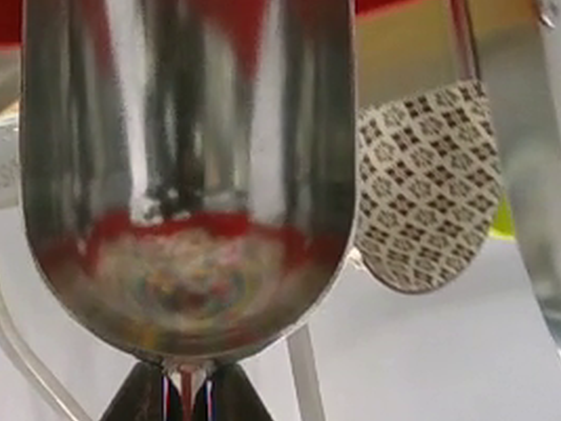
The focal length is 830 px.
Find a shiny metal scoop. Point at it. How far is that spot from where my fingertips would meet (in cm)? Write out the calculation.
Where the fingertips would meet: pixel (188, 369), depth: about 14.9 cm
Shiny metal scoop: pixel (188, 131), depth: about 11.4 cm
Ahead = object depth - fingertip depth = 11.4 - 14.9 = -3.5 cm
Right of the fingertips: about 0.0 cm
Down from the fingertips: about -3.7 cm
Total distance = sqrt(ahead^2 + right^2 + down^2) = sqrt((-3.5)^2 + 0.0^2 + (-3.7)^2) = 5.1 cm
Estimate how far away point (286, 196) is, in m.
0.119
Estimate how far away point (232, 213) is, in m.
0.117
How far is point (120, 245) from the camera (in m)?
0.116
